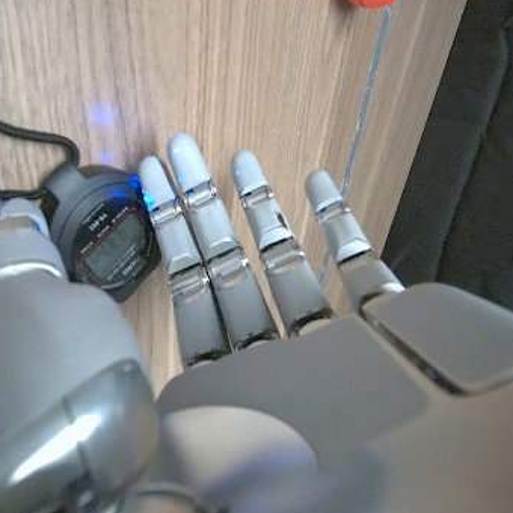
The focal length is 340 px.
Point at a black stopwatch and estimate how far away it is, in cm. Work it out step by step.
Pixel: (95, 213)
Opposite edges: (83, 168), (121, 301)
Size in pixels = √((121 - 83)² + (301 - 168)²) = 138 px
True size ≈ 5.9 cm
Depth = focal length × true size / size in pixels = 340 × 5.9 / 138 = 14.5 cm
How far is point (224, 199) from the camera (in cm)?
23.4
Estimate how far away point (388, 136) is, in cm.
42.5
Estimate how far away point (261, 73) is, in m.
0.217
